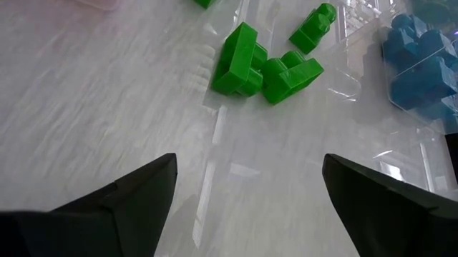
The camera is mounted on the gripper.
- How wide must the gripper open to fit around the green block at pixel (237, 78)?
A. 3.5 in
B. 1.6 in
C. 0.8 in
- B.
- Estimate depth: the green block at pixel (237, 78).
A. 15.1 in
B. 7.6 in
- B.
